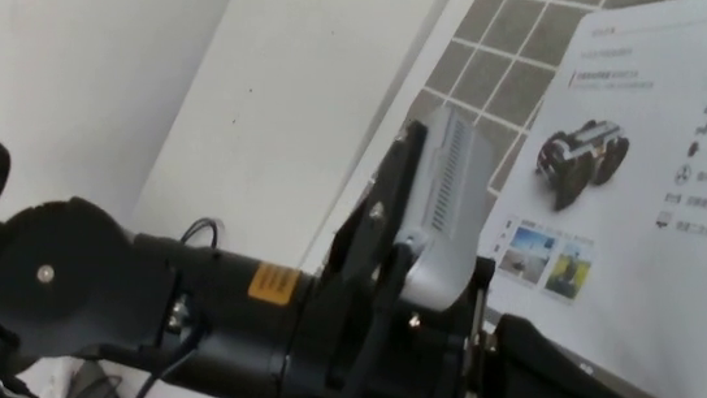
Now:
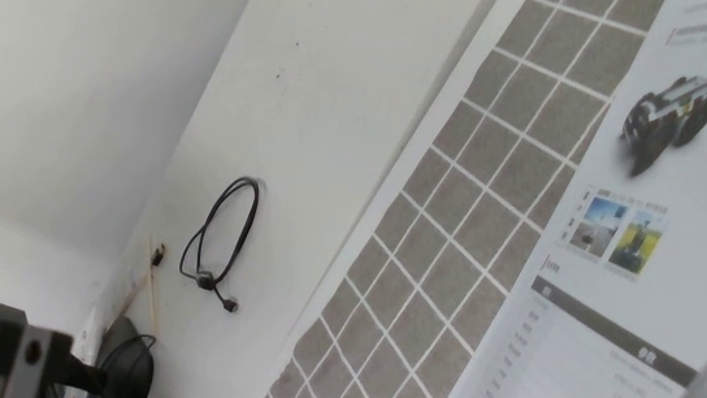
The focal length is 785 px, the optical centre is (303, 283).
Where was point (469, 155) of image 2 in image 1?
hidden
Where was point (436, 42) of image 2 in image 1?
[374, 83]
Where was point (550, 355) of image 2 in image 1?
hidden
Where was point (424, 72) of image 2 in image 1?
[364, 111]
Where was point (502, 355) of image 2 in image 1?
hidden
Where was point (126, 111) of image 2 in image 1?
[91, 158]
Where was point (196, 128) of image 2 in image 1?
[160, 172]
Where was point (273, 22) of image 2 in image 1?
[229, 70]
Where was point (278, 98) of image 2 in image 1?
[235, 140]
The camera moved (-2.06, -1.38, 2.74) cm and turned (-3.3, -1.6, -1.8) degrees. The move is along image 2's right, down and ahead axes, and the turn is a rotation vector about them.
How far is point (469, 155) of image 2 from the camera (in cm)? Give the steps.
Match in image 1: hidden, so can't triangulate
Depth by eye ≈ 51.9 cm
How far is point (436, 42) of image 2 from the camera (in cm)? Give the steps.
Match in image 1: (374, 83)
Lens distortion: small
Corrected for the turn = (374, 83) rotated by (3.3, 1.6, 1.8) degrees = (405, 36)
Disparity in x = 405 - 436 = -31 px
Pixels from centre = 405 - 303 = 102 px
Depth = (focal length * move right - pixels from centre * move ahead) / disparity = (785 * (-2.06) - 102 * 2.74) / (-31) = (-1617.1 - 279.48) / (-31) = -1896.58 / (-31) = 61.2 cm
